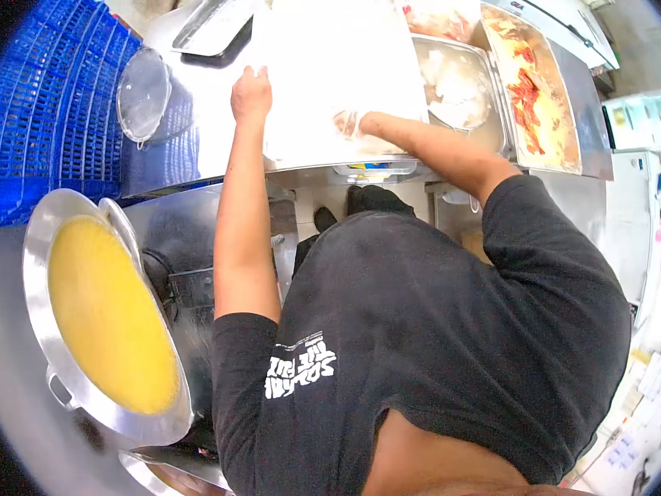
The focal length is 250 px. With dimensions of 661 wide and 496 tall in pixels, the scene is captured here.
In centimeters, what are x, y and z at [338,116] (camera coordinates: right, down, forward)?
(1.4, -25.1, 43.8)

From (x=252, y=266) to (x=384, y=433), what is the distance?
0.739 ft

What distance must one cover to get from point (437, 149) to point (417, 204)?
1.229 metres

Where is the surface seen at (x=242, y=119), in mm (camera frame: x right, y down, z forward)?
(-142, -203, 347)

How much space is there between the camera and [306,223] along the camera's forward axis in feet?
4.447

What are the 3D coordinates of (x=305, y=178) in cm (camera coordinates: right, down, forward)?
(-14.9, -40.5, 144.4)

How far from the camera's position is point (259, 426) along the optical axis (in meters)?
0.173

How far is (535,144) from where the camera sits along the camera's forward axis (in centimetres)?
51.3

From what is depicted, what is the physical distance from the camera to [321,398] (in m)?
0.182

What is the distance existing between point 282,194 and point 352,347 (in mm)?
1266

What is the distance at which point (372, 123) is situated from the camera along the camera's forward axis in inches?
14.94

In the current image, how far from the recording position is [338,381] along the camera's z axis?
189mm

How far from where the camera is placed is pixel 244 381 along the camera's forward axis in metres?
0.202

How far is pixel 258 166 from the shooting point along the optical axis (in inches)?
13.40

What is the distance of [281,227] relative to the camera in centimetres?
132.3
